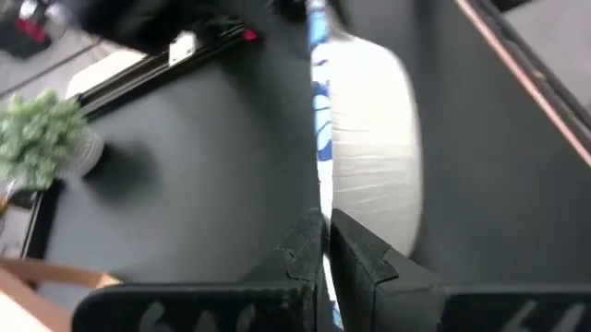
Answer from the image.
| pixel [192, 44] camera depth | 52.9 centimetres. |
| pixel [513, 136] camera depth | 28.3 centimetres. |
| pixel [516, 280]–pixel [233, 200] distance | 29.7 centimetres. |
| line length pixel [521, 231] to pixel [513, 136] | 9.1 centimetres. |
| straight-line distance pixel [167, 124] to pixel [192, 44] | 15.6 centimetres. |
